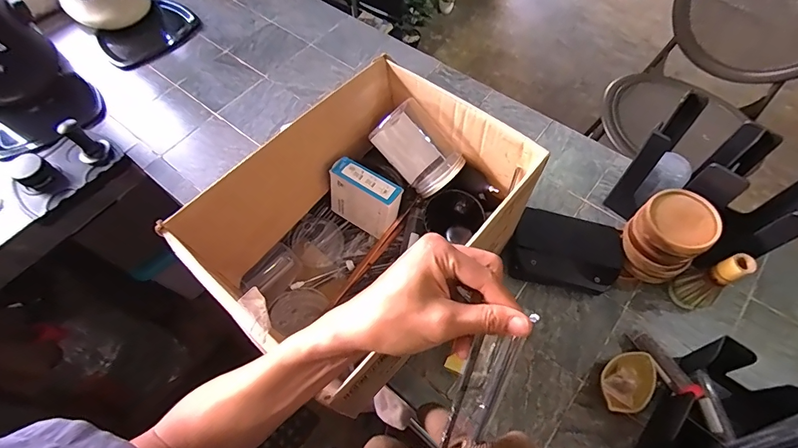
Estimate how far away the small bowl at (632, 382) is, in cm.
58.8
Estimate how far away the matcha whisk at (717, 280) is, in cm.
61.6
